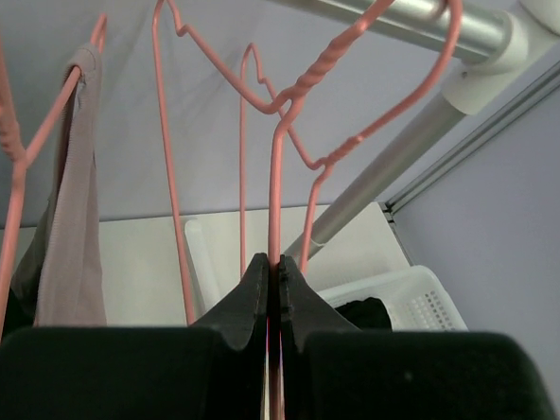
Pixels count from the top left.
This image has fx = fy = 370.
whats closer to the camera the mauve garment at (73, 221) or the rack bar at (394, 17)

The rack bar is closer.

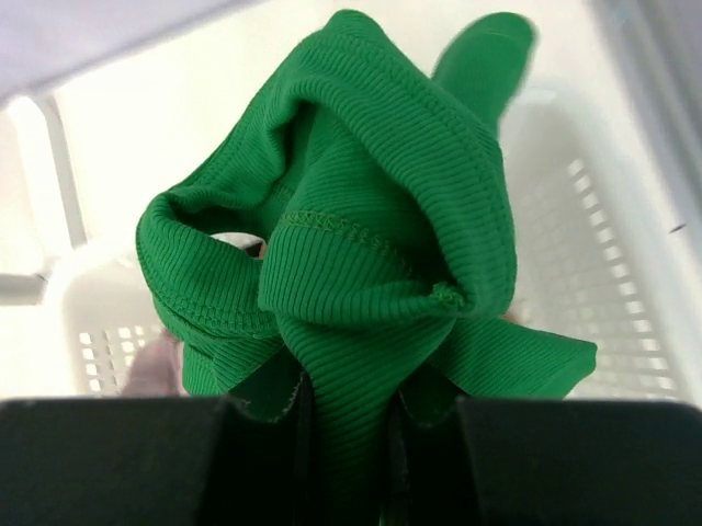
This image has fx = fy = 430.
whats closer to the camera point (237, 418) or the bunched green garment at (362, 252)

Point (237, 418) is closer.

